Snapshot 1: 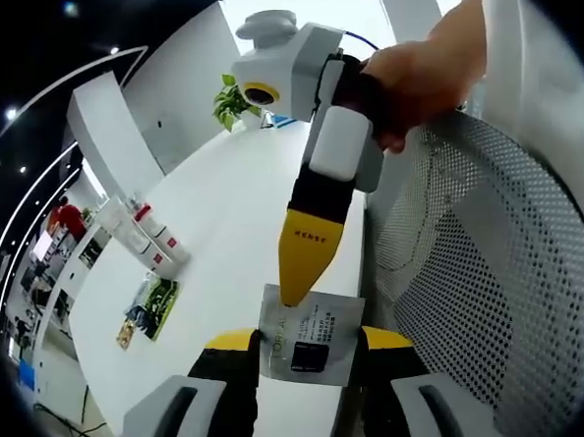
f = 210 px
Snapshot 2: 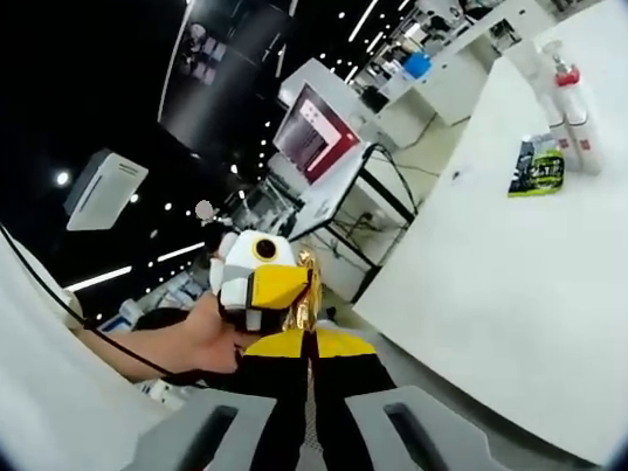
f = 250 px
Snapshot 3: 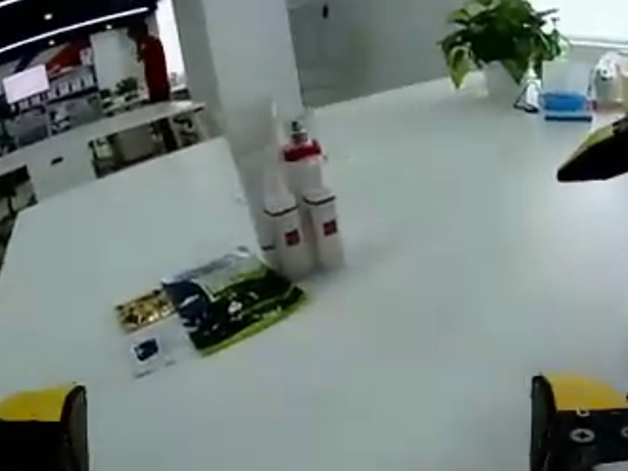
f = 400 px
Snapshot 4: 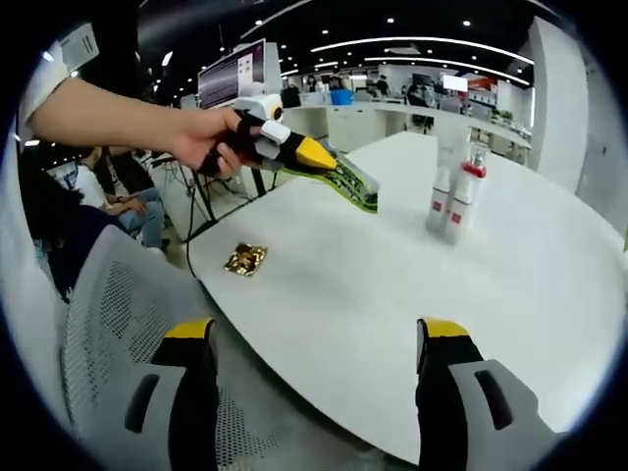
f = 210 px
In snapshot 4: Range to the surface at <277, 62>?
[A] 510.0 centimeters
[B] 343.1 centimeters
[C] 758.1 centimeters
B
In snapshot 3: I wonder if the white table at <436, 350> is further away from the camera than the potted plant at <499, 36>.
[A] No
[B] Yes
A
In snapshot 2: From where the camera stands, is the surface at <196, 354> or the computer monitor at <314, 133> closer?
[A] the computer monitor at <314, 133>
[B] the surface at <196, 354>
B
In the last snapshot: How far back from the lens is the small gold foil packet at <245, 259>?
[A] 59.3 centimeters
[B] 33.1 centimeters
B
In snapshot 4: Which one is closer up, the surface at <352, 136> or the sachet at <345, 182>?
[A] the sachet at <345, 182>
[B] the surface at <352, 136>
A
